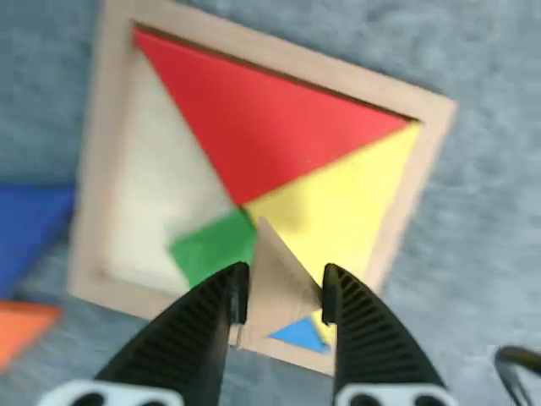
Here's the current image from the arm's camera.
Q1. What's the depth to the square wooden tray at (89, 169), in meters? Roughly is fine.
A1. Depth: 0.14m.

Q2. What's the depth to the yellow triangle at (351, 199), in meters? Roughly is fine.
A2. Depth: 0.14m.

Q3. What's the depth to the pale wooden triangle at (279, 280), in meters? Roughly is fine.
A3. Depth: 0.11m.

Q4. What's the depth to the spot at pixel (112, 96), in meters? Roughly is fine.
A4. Depth: 0.14m.

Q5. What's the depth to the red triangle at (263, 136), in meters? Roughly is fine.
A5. Depth: 0.14m.

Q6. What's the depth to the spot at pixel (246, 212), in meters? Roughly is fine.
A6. Depth: 0.15m.

